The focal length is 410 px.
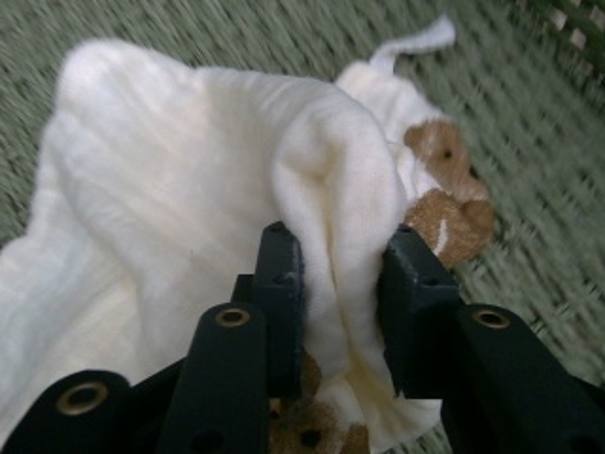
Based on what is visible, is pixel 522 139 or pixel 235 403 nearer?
pixel 235 403

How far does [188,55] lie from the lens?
0.15m

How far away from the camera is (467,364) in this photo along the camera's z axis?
2.54 inches

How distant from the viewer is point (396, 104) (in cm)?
14.0

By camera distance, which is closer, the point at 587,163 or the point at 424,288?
the point at 424,288

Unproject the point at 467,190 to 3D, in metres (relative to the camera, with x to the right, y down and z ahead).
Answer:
(0.050, -0.011, 0.124)

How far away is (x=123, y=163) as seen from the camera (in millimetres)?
132

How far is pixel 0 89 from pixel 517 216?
19.5 cm

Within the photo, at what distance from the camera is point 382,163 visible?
0.09 metres

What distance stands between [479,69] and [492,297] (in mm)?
84

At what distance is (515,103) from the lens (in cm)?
14.9

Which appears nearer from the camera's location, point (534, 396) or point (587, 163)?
point (534, 396)

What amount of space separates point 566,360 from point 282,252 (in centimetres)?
10.9

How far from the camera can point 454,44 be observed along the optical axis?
15.4 centimetres

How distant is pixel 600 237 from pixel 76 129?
181 mm

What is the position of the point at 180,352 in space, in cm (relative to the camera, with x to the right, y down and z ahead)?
(-3.4, 3.5, 11.3)

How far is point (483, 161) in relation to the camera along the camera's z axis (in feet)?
0.48
